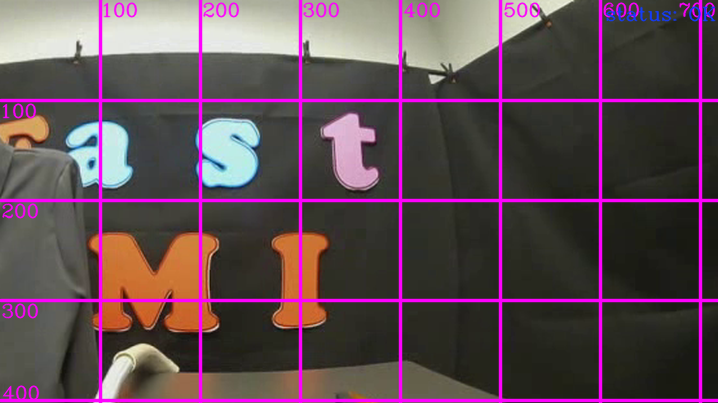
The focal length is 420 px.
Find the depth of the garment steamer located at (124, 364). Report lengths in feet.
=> 1.5 ft.
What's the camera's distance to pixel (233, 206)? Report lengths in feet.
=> 4.2 ft.
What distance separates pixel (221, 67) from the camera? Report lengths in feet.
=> 4.7 ft.
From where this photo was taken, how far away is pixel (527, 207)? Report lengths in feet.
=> 4.1 ft.
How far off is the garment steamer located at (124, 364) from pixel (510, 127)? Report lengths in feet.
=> 4.2 ft.
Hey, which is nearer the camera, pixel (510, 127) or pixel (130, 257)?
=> Pixel (130, 257).
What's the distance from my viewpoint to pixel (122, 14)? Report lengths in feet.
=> 5.7 ft.
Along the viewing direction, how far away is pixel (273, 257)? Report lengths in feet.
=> 4.2 ft.
